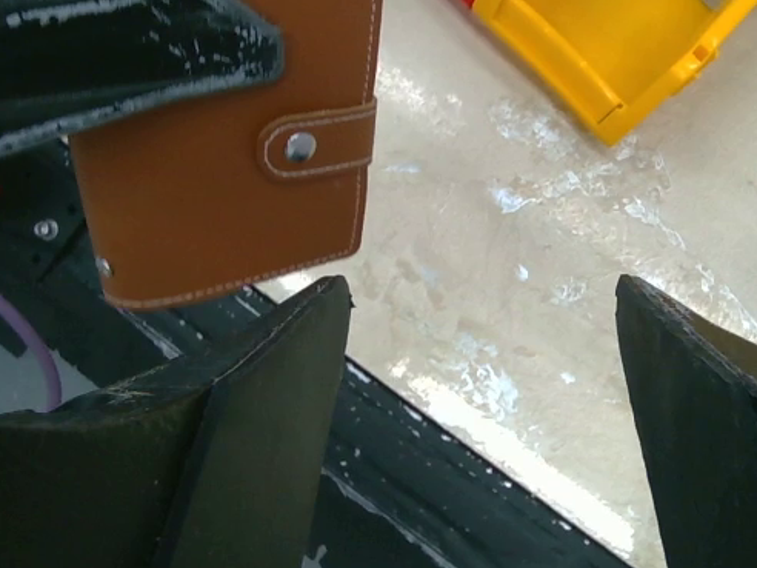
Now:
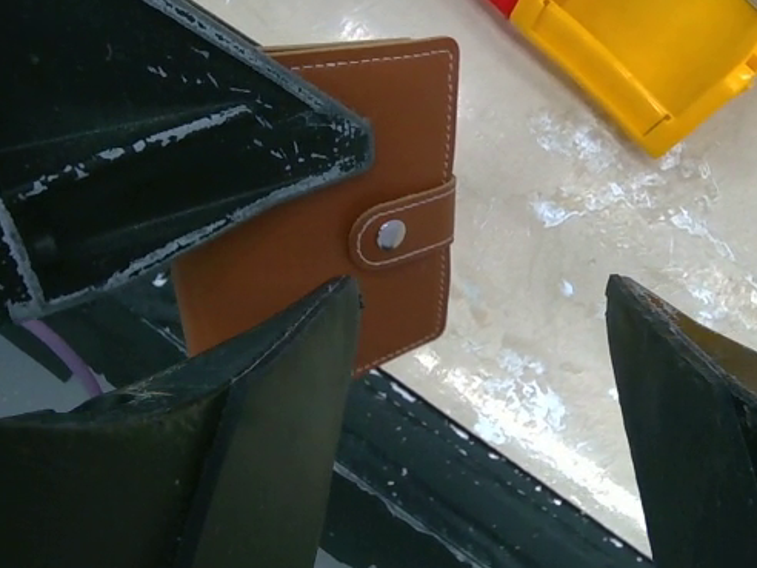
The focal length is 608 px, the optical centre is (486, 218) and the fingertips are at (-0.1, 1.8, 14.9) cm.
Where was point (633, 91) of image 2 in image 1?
[588, 80]
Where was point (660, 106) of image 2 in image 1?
[614, 95]
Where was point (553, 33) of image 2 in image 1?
[513, 22]
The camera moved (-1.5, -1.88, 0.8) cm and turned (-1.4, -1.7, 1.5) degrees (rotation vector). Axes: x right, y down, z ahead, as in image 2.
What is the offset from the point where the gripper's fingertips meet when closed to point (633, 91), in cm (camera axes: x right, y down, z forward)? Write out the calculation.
Same point in image 1: (588, 80)
Lens distortion: small
Corrected for the turn = (588, 80) rotated by (1.4, 1.7, -1.5) degrees = (603, 61)
Disparity in x = 603 - 633 = -30 px
Pixels from centre = 603 - 486 = 117 px
Depth = (focal length · move right - pixels from centre · move ahead) / disparity = (608 · (-1.5) - 117 · 0.8) / (-30) = (-912 - 93.6) / (-30) = -1005.6 / (-30) = 33.5 cm
Right of the camera = (x - centre x) · depth / focal length = (633 - 486) · 33.5 / 608 = 8.1 cm
Down from the camera = (y - centre y) · depth / focal length = (91 - 218) · 33.5 / 608 = -7.0 cm
Offset = (right, down, depth) - fingertips = (8.1, -7.0, 33.5) - (-0.1, 1.8, 14.9) = (8.2, -8.8, 18.6) cm
Between the fingers? no
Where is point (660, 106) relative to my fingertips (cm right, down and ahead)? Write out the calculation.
Same point in image 1: (614, 95)
Lens distortion: small
Corrected for the turn = (614, 95) rotated by (1.4, 1.7, -1.5) degrees = (630, 75)
Disparity in y = 75 - 106 = -31 px
Pixels from centre = 75 - 218 = -143 px
Depth = (focal length · move down - pixels from centre · move ahead) / disparity = (608 · (-1.88) - (-143) · 0.8) / (-31) = (-1143.04 - (-114.4)) / (-31) = -1028.64 / (-31) = 33.2 cm
Right of the camera = (x - centre x) · depth / focal length = (660 - 486) · 33.2 / 608 = 9.5 cm
Down from the camera = (y - centre y) · depth / focal length = (106 - 218) · 33.2 / 608 = -6.1 cm
Offset = (right, down, depth) - fingertips = (9.5, -6.1, 33.2) - (-0.1, 1.8, 14.9) = (9.6, -7.9, 18.3) cm
Between the fingers? no
